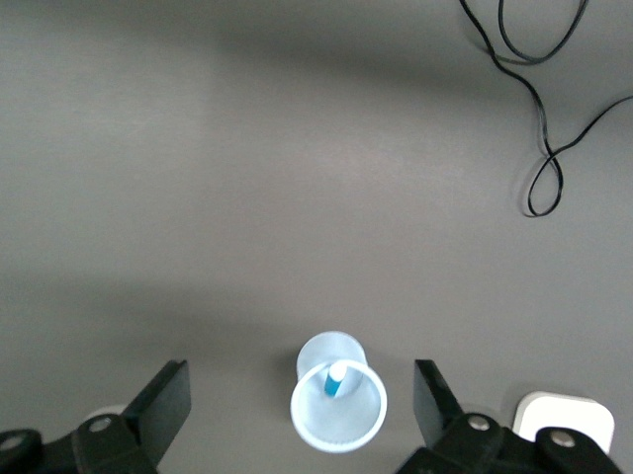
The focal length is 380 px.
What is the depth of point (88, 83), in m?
0.406
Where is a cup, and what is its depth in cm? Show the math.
Pixel: (338, 415)
Edge pixels: (331, 452), (349, 336)
Size in pixels = √((349 − 331)² + (452 − 336)²) = 117 px
Actual size ≈ 12.7 cm
Distance = focal length × actual size / size in pixels = 380 × 12.7 / 117 = 41.2 cm
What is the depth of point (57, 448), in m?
0.104
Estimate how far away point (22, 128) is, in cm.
40.5
